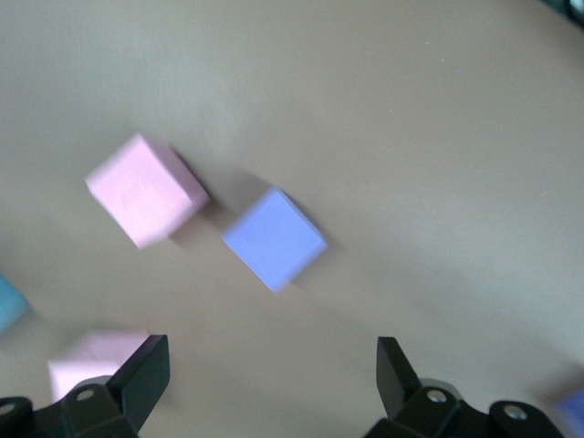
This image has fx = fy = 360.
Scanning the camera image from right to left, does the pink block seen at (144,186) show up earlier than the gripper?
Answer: no
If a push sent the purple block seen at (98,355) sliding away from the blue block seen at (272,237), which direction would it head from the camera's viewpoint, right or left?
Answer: left
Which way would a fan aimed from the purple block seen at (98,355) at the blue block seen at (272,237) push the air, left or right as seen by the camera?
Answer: right
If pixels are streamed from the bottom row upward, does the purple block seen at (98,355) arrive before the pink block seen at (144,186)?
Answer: yes
